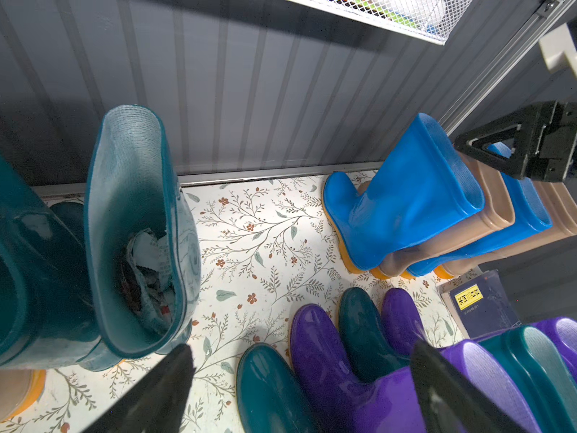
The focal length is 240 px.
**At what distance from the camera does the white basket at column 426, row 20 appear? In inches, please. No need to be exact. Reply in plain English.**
That's 12in.

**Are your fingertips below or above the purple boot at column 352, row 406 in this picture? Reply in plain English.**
In the picture, the fingertips are above the purple boot at column 352, row 406.

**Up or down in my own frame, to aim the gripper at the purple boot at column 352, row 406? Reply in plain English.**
Shift down.

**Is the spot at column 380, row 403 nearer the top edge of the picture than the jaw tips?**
No.

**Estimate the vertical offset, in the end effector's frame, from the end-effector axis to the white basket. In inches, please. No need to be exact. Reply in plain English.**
The white basket is 6in up.

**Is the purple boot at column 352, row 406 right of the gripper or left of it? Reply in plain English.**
The purple boot at column 352, row 406? right.

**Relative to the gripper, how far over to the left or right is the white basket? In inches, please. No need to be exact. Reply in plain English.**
That's 6in to the right.

